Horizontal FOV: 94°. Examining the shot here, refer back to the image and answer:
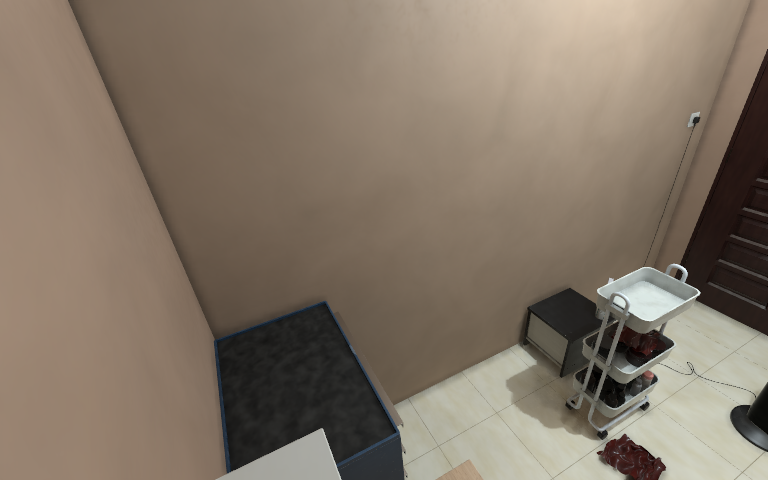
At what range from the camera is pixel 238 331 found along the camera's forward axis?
1.429 meters

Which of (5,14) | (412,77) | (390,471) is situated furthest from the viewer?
(412,77)

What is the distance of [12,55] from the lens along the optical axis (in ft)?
1.666

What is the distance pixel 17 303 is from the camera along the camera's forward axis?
358 millimetres

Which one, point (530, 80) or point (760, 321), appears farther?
point (760, 321)

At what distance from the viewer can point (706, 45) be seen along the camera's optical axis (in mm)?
2031

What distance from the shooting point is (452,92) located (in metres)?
1.443

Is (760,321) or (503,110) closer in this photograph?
(503,110)

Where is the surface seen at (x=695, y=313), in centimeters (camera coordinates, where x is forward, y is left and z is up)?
(262.8, -227.9, -53.8)

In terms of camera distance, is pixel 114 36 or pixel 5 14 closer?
pixel 5 14

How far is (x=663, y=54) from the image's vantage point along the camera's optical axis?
6.244ft

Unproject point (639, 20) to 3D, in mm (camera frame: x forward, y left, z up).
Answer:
(1724, -1227, 1054)

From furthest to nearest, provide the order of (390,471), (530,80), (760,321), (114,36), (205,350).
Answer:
(760,321), (530,80), (205,350), (390,471), (114,36)

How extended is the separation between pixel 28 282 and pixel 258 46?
941mm

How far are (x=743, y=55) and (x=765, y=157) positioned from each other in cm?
61.9

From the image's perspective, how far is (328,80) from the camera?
1.214 metres

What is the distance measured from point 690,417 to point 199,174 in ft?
8.834

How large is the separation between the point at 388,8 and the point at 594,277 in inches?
90.56

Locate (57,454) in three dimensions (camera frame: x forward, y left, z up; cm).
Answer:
(34.8, 31.6, -20.8)

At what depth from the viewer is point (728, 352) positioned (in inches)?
91.16

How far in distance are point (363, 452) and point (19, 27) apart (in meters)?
1.125

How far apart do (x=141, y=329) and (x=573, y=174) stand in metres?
2.075

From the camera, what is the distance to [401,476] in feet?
3.691
